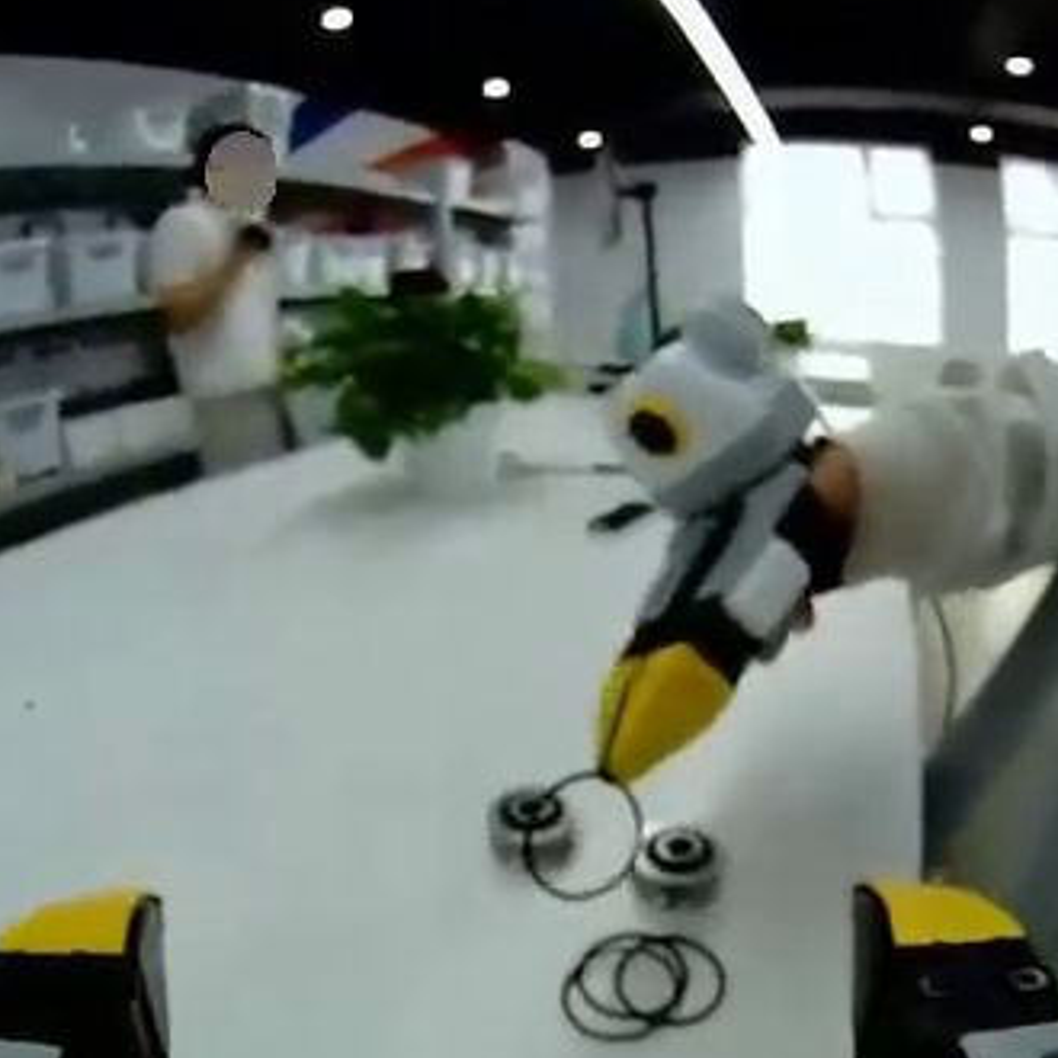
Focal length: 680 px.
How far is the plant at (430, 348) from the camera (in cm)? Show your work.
True span ≈ 28.5 cm
Endpoints: (320, 390), (518, 316)
Span in the image = √((518 - 320)² + (390 - 316)²) = 211 px
Distance from the camera = focal length × true span / span in the image = 680 × 28.5 / 211 = 91.8 cm
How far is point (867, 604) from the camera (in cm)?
52.5
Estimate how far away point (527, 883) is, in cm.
28.6
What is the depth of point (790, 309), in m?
4.615
